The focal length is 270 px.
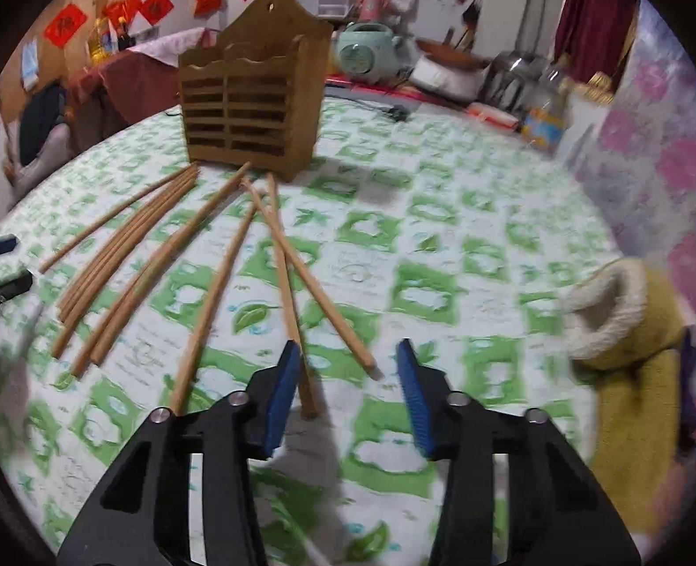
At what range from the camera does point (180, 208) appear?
19.9 centimetres

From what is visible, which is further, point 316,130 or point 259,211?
point 316,130

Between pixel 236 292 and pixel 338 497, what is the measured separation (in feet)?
0.40

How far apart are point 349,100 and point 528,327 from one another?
0.55 meters

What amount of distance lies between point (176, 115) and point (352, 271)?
560 millimetres

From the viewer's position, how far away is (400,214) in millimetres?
217

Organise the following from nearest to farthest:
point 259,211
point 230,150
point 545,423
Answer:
1. point 545,423
2. point 259,211
3. point 230,150

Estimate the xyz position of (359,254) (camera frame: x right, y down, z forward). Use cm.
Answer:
(0.8, -1.9, 18.1)

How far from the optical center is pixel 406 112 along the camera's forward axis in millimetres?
420

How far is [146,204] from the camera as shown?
7.77 inches

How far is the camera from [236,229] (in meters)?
0.19

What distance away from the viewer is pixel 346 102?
47.6cm

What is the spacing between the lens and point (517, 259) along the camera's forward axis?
19.9 centimetres

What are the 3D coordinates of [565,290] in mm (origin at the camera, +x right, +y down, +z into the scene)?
(188, 8, 180)

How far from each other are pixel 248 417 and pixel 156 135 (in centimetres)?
49.0

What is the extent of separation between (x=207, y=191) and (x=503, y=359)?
0.886 ft

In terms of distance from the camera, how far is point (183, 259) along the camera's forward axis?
0.16 meters

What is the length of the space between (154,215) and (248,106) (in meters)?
0.13

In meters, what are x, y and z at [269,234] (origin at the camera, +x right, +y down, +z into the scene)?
(-0.056, -0.035, 0.187)

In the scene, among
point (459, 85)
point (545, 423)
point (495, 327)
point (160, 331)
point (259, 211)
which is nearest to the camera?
point (545, 423)

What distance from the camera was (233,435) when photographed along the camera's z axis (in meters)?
0.06

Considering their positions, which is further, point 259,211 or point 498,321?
point 259,211

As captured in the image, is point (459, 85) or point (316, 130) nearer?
point (316, 130)
